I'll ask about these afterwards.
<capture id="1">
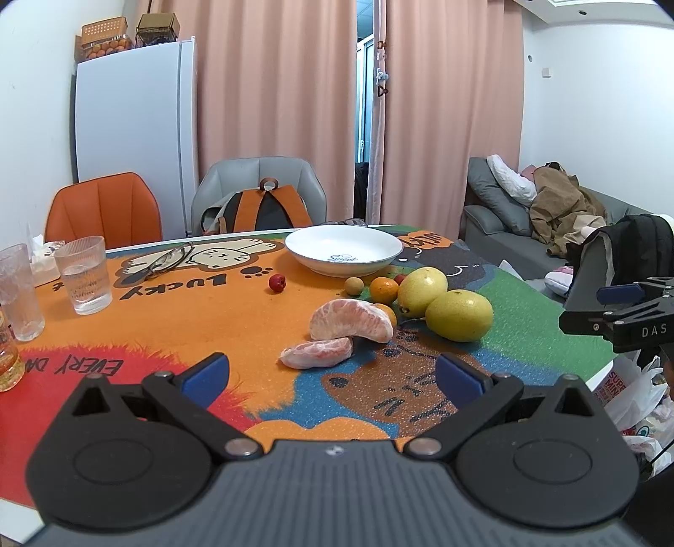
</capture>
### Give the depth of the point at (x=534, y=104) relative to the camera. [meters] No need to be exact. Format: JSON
{"result_m": 2.0}

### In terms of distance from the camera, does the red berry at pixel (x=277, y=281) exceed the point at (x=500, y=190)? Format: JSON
{"result": false}

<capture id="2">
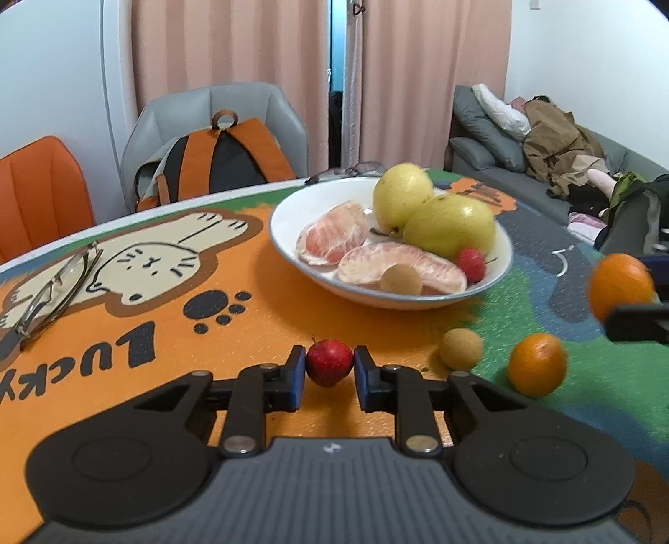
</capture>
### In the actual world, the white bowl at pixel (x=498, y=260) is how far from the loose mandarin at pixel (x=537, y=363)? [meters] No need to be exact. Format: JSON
{"result_m": 0.1}

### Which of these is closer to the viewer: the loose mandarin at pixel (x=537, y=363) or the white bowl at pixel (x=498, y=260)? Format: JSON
{"result": "loose mandarin"}

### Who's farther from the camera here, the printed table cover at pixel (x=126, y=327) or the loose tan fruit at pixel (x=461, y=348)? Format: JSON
{"result": "printed table cover"}

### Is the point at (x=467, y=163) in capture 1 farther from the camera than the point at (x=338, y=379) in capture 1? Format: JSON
{"result": true}

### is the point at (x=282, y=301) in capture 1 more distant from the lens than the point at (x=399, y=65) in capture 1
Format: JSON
{"result": false}

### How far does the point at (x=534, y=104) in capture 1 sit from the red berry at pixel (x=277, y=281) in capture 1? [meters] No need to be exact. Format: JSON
{"result_m": 2.9}

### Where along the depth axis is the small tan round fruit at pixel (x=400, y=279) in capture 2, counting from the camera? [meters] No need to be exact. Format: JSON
{"result_m": 0.2}

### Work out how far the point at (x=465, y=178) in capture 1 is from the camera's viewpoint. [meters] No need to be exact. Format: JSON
{"result_m": 2.1}

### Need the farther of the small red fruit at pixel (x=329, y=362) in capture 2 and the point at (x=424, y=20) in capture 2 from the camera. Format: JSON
{"result": "point at (x=424, y=20) in capture 2"}

